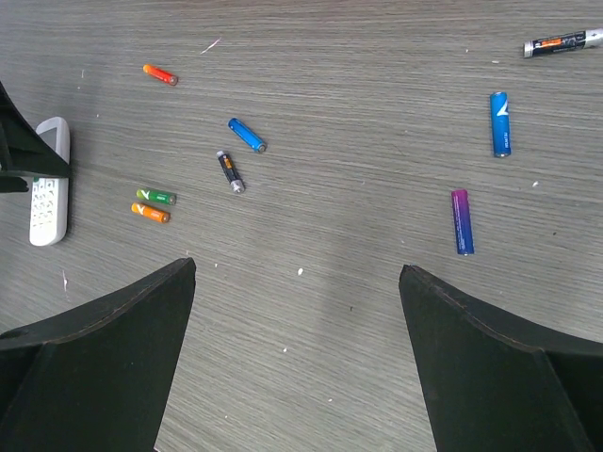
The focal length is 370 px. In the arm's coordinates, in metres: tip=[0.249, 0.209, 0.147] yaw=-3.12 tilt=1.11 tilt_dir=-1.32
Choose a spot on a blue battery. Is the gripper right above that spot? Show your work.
Blue battery: at (499, 103)
Going straight down, the gripper lands at: (373, 280)
Gap right in the image ≈ 0.089 m
Gap up in the image ≈ 0.113 m
Image right, in the arm's axes = (cos(yaw), sin(yaw)) = (cos(-3.12), sin(-3.12)) = (-1.000, -0.022)
Image up, in the arm's axes = (-sin(yaw), cos(yaw)) = (0.022, -1.000)
Move = gap right × image right + gap up × image up = 0.089 × (-1.000, -0.022) + 0.113 × (0.022, -1.000) = (-0.087, -0.115) m
Goal = tip + move = (0.249, 0.209) + (-0.087, -0.115) = (0.162, 0.094) m
Distance to move = √((-0.087)² + (-0.115)²) = 0.144 m
Lined up (within 0.02 m)? 0.144 ≥ 0.02, so no
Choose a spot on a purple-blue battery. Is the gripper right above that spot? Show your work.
Purple-blue battery: at (459, 197)
Going straight down, the gripper lands at: (373, 280)
Gap right in the image ≈ 0.060 m
Gap up in the image ≈ 0.054 m
Image right, in the arm's axes = (cos(yaw), sin(yaw)) = (cos(-3.12), sin(-3.12)) = (-1.000, -0.022)
Image up, in the arm's axes = (-sin(yaw), cos(yaw)) = (0.022, -1.000)
Move = gap right × image right + gap up × image up = 0.060 × (-1.000, -0.022) + 0.054 × (0.022, -1.000) = (-0.059, -0.055) m
Goal = tip + move = (0.249, 0.209) + (-0.059, -0.055) = (0.190, 0.154) m
Distance to move = √((-0.059)² + (-0.055)²) = 0.081 m
Lined up (within 0.02 m)? 0.081 ≥ 0.02, so no
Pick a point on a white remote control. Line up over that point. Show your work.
White remote control: at (49, 192)
Going straight down, the gripper lands at: (373, 280)
Gap right in the image ≈ -0.338 m
Gap up in the image ≈ 0.093 m
Image right, in the arm's axes = (cos(yaw), sin(yaw)) = (cos(-3.12), sin(-3.12)) = (-1.000, -0.022)
Image up, in the arm's axes = (-sin(yaw), cos(yaw)) = (0.022, -1.000)
Move = gap right × image right + gap up × image up = -0.338 × (-1.000, -0.022) + 0.093 × (0.022, -1.000) = (0.340, -0.086) m
Goal = tip + move = (0.249, 0.209) + (0.340, -0.086) = (0.589, 0.123) m
Distance to move = √(0.340² + (-0.086)²) = 0.351 m
Lined up to begin with (within 0.02 m)? 0.351 ≥ 0.02, so no
